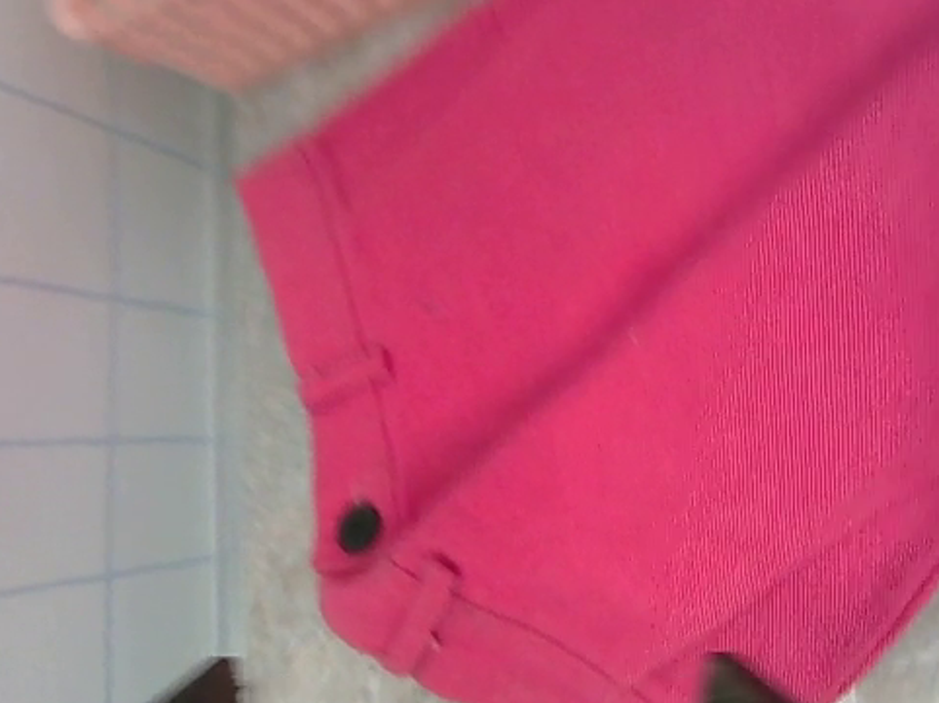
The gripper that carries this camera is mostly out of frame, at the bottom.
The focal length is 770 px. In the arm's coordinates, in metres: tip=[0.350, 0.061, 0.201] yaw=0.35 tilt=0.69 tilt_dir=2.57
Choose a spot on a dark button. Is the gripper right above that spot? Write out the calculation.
Dark button: pixel (359, 526)
Spot straight below the gripper: (703, 565)
Error right in the picture ≈ -0.135 m
Error up in the picture ≈ 0.010 m
Picture right, in the arm's axes = (cos(yaw), sin(yaw)) = (cos(0.35), sin(0.35)) = (0.939, 0.343)
Picture up, in the arm's axes = (-sin(yaw), cos(yaw)) = (-0.343, 0.939)
Move = error right × picture right + error up × picture up = -0.135 × (0.939, 0.343) + 0.010 × (-0.343, 0.939) = (-0.130, -0.037) m
Goal = tip + move = (0.350, 0.061) + (-0.130, -0.037) = (0.220, 0.024) m
Length of the move = √((-0.130)² + (-0.037)²) = 0.135 m
Lined up (within 0.02 m)? 0.135 ≥ 0.02, so no
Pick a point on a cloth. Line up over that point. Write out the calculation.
Cloth: pixel (680, 283)
Spot straight below the gripper: (703, 565)
Error right in the picture ≈ -0.004 m
Error up in the picture ≈ 0.091 m
Picture right, in the arm's axes = (cos(yaw), sin(yaw)) = (cos(0.35), sin(0.35)) = (0.939, 0.343)
Picture up, in the arm's axes = (-sin(yaw), cos(yaw)) = (-0.343, 0.939)
Move = error right × picture right + error up × picture up = -0.004 × (0.939, 0.343) + 0.091 × (-0.343, 0.939) = (-0.035, 0.084) m
Goal = tip + move = (0.350, 0.061) + (-0.035, 0.084) = (0.315, 0.145) m
Length of the move = √((-0.035)² + 0.084²) = 0.091 m
Lined up to begin with (within 0.02 m)? 0.091 ≥ 0.02, so no
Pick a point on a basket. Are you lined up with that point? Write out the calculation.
Basket: pixel (225, 24)
Spot straight below the gripper: (703, 565)
Error right in the picture ≈ -0.176 m
Error up in the picture ≈ 0.214 m
Picture right, in the arm's axes = (cos(yaw), sin(yaw)) = (cos(0.35), sin(0.35)) = (0.939, 0.343)
Picture up, in the arm's axes = (-sin(yaw), cos(yaw)) = (-0.343, 0.939)
Move = error right × picture right + error up × picture up = -0.176 × (0.939, 0.343) + 0.214 × (-0.343, 0.939) = (-0.239, 0.141) m
Goal = tip + move = (0.350, 0.061) + (-0.239, 0.141) = (0.111, 0.202) m
Length of the move = √((-0.239)² + 0.141²) = 0.277 m
Lined up (within 0.02 m)? 0.277 ≥ 0.02, so no
